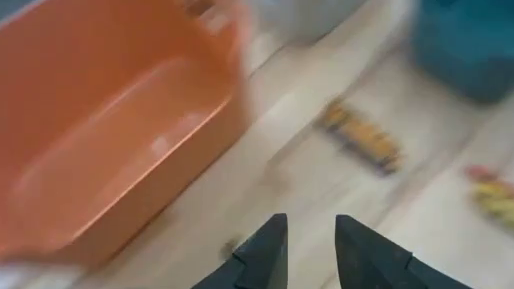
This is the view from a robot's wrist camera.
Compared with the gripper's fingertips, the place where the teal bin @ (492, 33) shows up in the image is higher.
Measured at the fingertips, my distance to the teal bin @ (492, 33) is 0.39 meters.
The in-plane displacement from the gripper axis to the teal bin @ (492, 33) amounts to 0.23 meters right and 0.08 meters up.
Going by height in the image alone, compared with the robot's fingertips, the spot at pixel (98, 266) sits lower.
